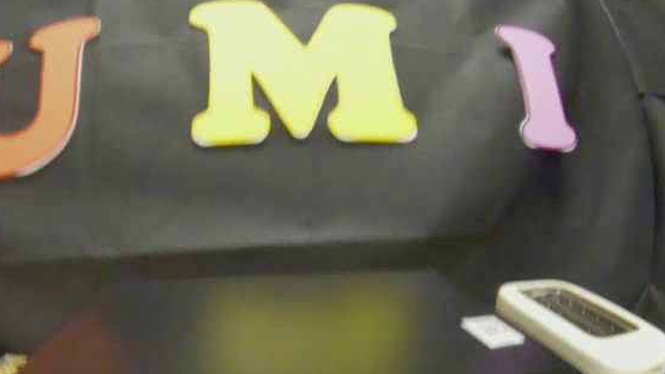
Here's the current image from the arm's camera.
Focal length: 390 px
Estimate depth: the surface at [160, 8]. 62 cm.
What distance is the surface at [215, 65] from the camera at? 63 cm.
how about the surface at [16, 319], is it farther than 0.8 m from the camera No.
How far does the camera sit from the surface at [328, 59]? 68 cm.
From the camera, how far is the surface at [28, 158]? 53 cm.
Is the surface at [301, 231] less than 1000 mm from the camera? Yes.
